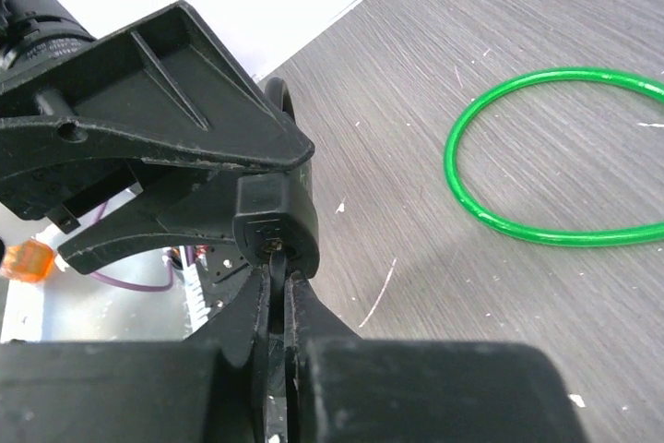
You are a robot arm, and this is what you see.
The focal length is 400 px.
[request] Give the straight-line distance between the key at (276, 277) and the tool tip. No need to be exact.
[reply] 2 centimeters
